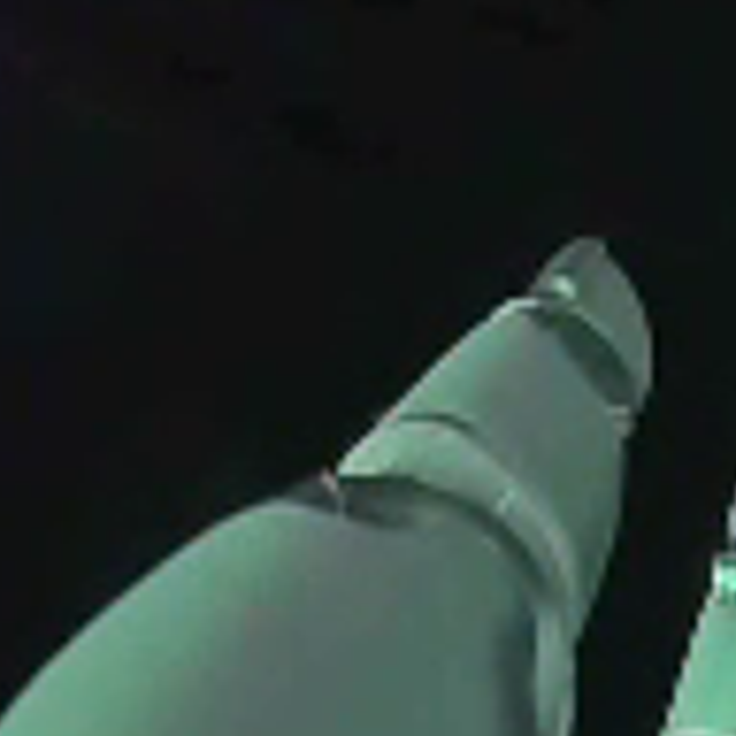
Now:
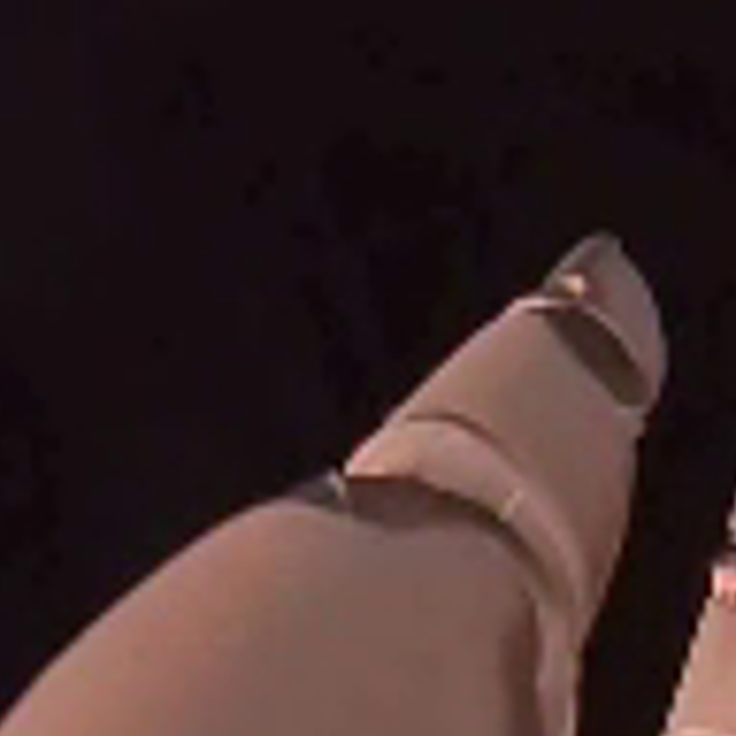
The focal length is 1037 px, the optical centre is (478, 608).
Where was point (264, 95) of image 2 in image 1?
[255, 288]
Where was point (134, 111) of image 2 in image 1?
[125, 291]
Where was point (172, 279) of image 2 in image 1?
[156, 469]
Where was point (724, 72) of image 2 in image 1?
[712, 296]
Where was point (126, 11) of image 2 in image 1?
[122, 186]
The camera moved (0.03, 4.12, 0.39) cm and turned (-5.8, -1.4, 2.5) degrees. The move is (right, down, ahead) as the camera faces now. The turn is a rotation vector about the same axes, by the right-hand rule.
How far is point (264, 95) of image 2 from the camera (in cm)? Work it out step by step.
Match in image 1: (255, 288)
Lens distortion: too large to triangulate
Depth ≈ 65.2 cm
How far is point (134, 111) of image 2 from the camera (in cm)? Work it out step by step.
Match in image 1: (125, 291)
Lens distortion: too large to triangulate
Depth ≈ 66.5 cm
